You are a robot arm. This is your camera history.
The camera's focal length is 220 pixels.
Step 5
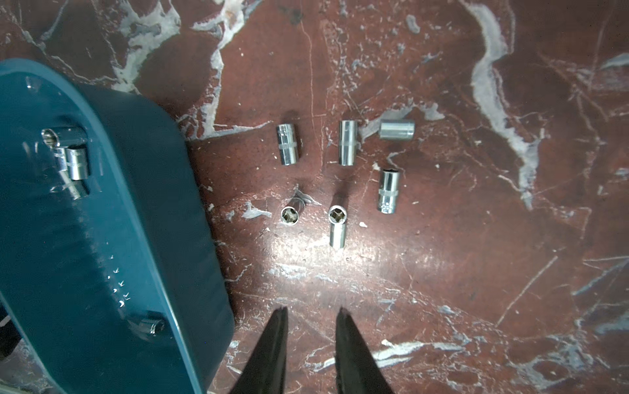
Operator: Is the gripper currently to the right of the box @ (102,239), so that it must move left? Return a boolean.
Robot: True
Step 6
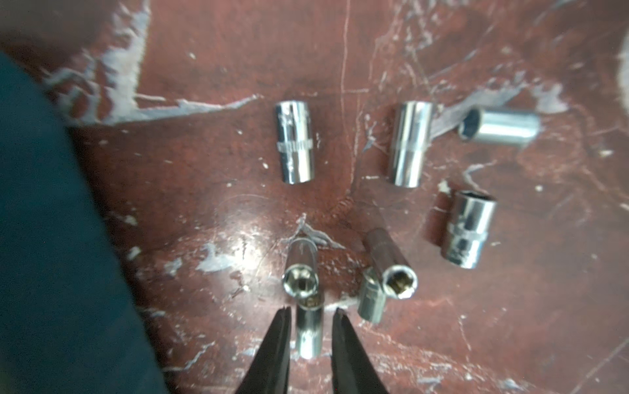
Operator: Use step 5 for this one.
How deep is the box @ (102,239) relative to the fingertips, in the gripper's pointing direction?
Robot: 115mm
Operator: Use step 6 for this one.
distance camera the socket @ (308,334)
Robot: 96mm
